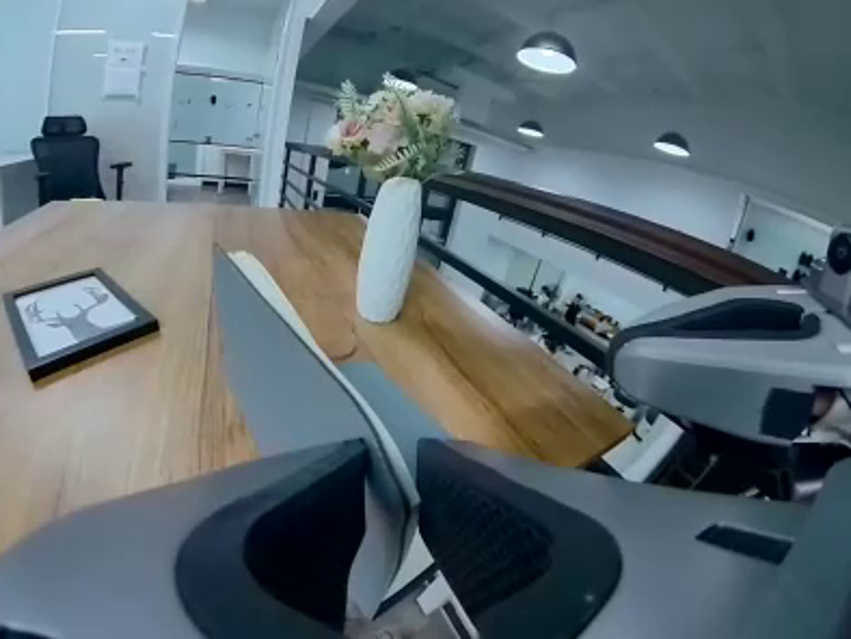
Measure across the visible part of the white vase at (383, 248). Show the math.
True span: about 7.2 cm
Edge pixels: (361, 244), (414, 255)
Span in the image = sqrt((414 - 361)^2 + (255 - 244)^2) = 54 px
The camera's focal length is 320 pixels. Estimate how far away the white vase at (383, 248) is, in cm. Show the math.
Depth = focal length * true span / span in the image = 320 * 7.2 / 54 = 42.7 cm
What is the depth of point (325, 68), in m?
4.826
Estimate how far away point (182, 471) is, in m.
0.203
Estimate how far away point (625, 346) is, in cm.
11.2
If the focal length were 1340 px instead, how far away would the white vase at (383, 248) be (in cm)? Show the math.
Depth = focal length * true span / span in the image = 1340 * 7.2 / 54 = 178.7 cm
